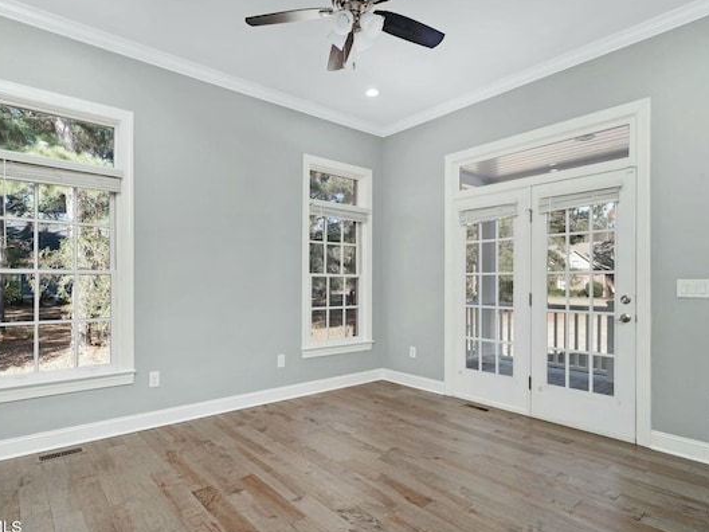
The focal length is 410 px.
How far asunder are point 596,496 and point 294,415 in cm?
232

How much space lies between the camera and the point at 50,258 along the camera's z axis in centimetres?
295

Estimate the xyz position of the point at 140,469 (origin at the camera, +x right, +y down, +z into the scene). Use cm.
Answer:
(-141, 134, 259)

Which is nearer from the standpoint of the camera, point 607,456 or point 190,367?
point 607,456

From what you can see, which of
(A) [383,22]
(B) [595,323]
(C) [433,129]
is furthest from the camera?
(C) [433,129]

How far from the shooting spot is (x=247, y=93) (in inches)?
156

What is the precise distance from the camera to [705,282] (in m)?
2.98

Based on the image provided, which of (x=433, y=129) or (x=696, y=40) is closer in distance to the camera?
(x=696, y=40)

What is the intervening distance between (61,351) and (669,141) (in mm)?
4834

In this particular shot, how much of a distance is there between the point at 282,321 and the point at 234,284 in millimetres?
684

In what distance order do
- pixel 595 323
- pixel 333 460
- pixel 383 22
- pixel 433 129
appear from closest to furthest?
pixel 383 22 < pixel 333 460 < pixel 595 323 < pixel 433 129

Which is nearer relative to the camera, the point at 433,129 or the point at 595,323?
the point at 595,323

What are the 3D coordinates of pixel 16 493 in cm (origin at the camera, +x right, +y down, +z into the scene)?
(-197, 133, 225)

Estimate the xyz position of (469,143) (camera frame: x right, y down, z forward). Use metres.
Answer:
(1.20, -1.29, 4.37)

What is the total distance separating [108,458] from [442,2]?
3918 millimetres

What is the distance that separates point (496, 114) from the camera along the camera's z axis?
416 centimetres

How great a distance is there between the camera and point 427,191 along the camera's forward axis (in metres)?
4.76

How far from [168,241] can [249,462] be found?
1.93 metres

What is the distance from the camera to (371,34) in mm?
2355

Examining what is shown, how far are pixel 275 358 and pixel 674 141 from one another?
380 centimetres

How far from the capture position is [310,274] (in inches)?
177

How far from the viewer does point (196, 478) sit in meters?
2.50

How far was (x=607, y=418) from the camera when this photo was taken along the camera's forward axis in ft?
11.1
